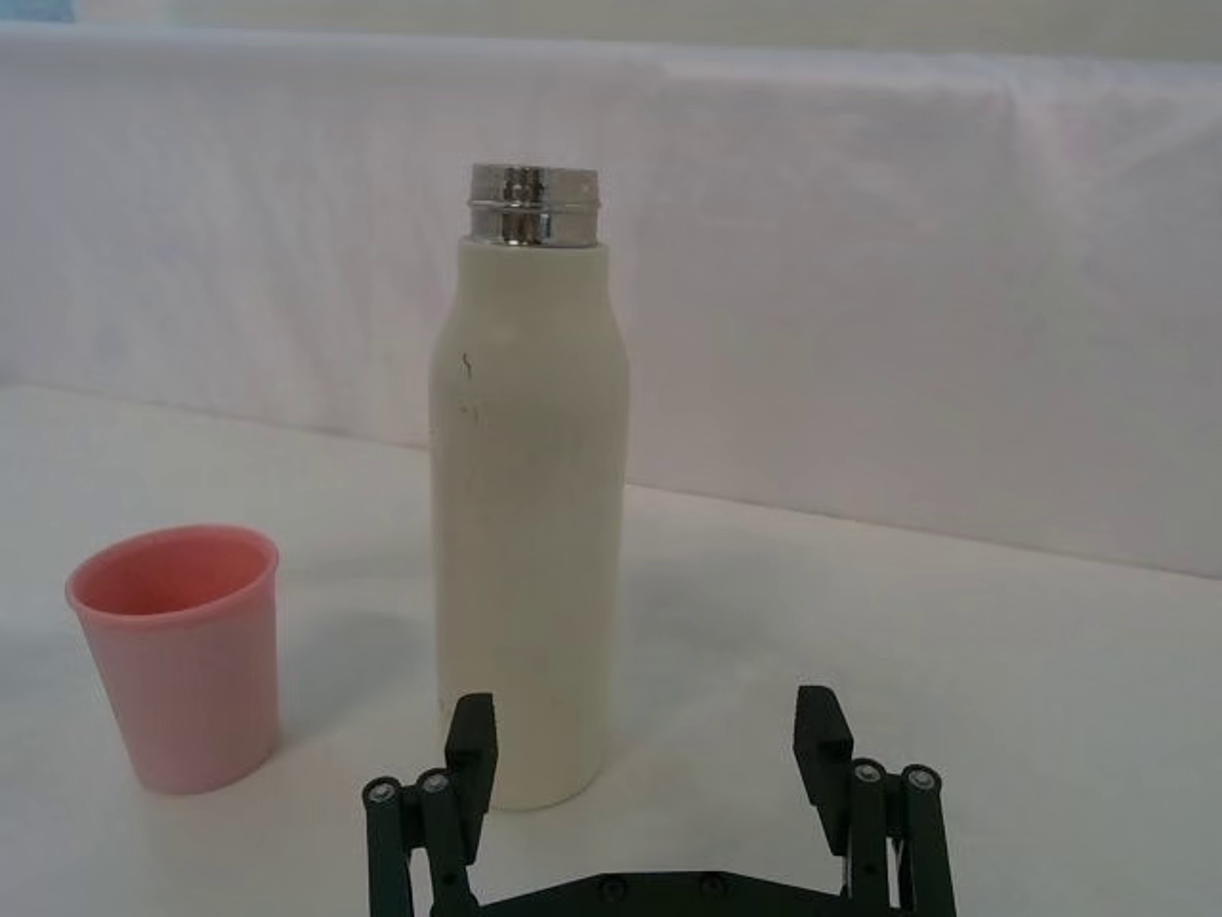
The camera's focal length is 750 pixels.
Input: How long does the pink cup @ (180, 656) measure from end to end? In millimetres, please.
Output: Approximately 100 millimetres.
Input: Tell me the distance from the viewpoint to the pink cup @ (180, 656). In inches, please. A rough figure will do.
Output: Maybe 10 inches.
